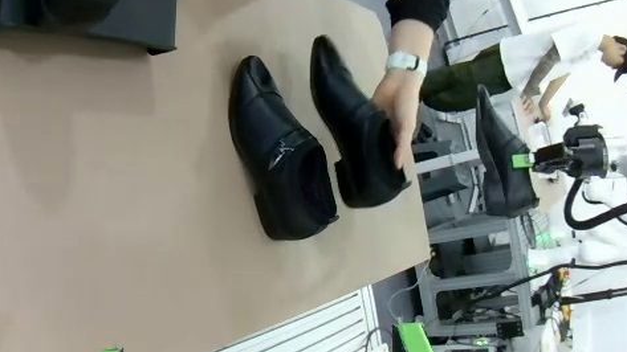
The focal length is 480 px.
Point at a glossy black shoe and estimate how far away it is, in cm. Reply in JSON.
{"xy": [284, 158], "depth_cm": 62.0}
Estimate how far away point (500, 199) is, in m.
0.80
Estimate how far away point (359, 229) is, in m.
0.85
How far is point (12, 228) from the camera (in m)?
0.43
